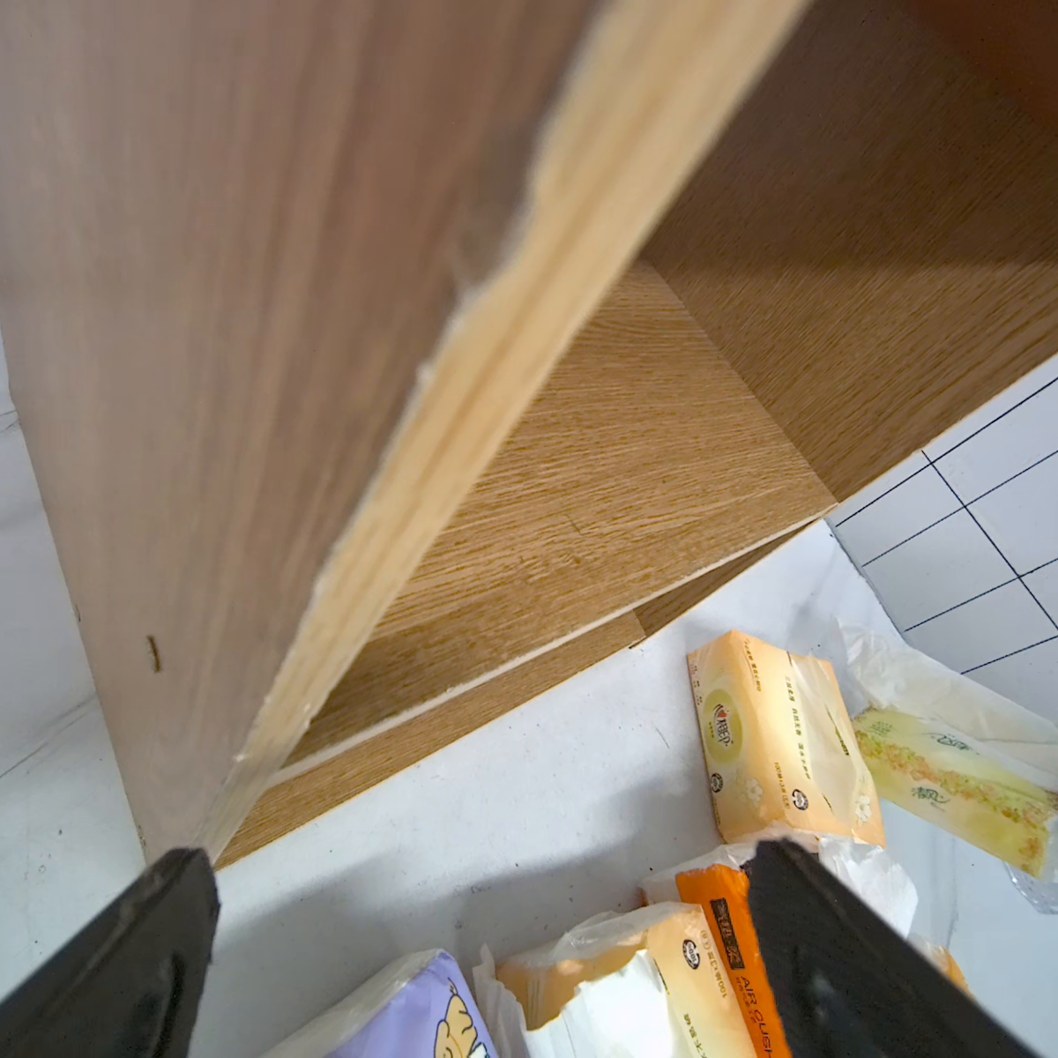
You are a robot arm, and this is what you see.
Does the yellow pack at [786, 773] have a width larger than 7 cm? (yes/no)
=> yes
